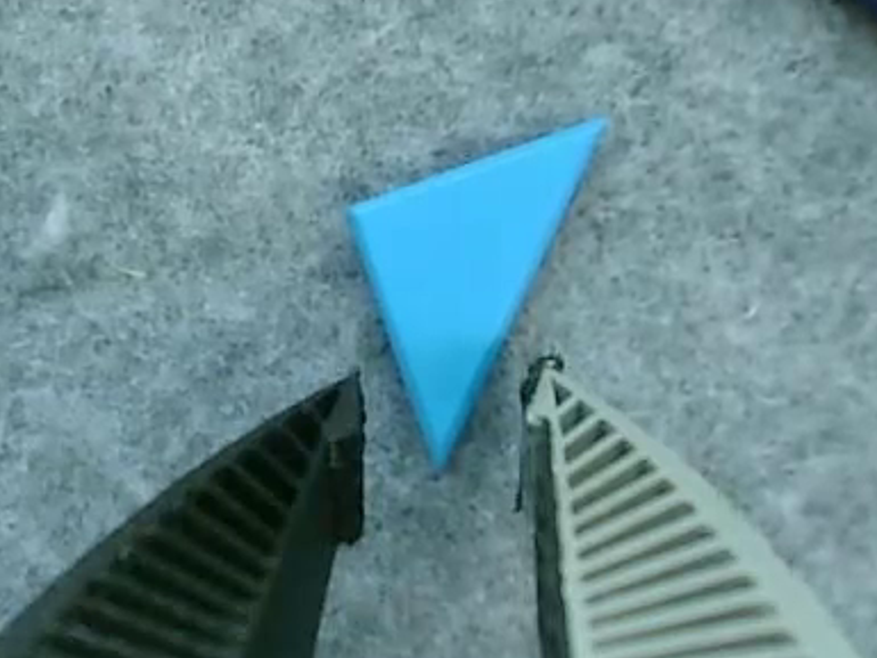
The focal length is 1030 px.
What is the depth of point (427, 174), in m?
0.137
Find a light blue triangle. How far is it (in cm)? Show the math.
Location: (454, 242)
Edges: (351, 214), (522, 295)
Apparent size = √((522 - 351)² + (295 - 214)²) = 189 px
Actual size ≈ 2.4 cm
Depth = focal length · actual size / apparent size = 1030 · 2.4 / 189 = 13.1 cm
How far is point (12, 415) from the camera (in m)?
0.143
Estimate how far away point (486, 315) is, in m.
0.127
